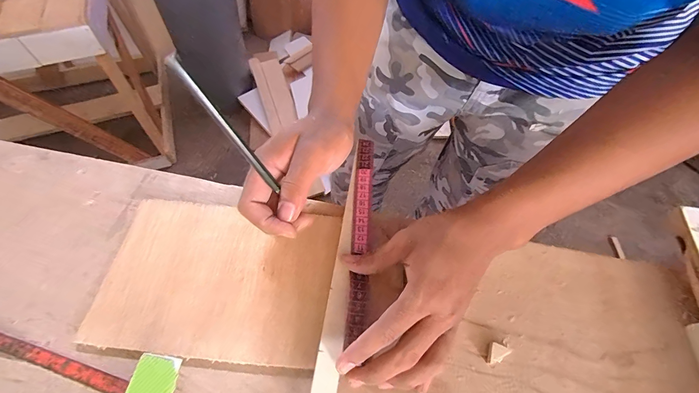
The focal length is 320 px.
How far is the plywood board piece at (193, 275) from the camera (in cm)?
31.1
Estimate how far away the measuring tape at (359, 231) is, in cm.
32.9
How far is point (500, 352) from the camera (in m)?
0.284
